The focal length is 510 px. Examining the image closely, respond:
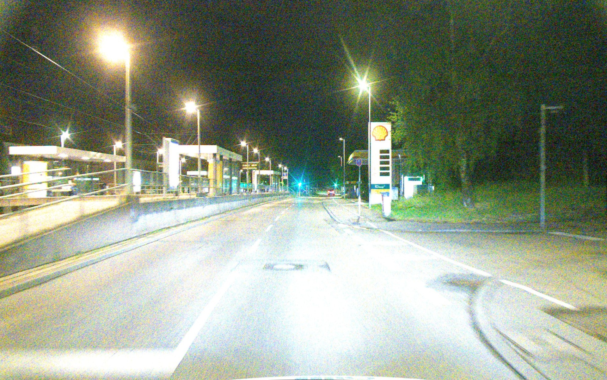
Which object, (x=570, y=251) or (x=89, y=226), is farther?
(x=570, y=251)

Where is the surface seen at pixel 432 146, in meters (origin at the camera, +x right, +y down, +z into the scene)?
(5.99, -1.86, 24.68)

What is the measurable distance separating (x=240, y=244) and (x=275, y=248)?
1089mm

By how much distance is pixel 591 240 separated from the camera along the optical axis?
549 inches

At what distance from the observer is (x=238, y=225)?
66.1 ft

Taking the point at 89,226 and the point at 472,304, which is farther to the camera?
the point at 89,226

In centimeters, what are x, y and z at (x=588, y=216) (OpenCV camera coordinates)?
(1102, 112, 2011)

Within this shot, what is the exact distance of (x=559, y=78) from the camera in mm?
25851

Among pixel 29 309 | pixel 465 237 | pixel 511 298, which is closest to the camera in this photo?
pixel 29 309

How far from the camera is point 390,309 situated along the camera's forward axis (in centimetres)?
647

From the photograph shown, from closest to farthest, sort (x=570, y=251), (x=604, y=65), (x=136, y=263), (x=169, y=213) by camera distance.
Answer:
(x=136, y=263)
(x=570, y=251)
(x=169, y=213)
(x=604, y=65)

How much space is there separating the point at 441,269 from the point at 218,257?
15.4ft

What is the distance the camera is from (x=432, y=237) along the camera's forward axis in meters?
16.1

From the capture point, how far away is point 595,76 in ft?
76.9

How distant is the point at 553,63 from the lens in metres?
24.4

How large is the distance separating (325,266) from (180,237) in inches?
263

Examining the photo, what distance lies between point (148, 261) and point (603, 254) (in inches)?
366

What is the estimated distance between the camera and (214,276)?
860cm

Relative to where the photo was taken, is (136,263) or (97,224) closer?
(136,263)

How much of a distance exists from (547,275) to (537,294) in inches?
69.6

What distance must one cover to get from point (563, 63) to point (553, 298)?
19816 mm

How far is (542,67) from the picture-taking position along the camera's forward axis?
24.5 metres

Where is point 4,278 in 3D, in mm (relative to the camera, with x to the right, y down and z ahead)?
(-4515, 1297, 7579)
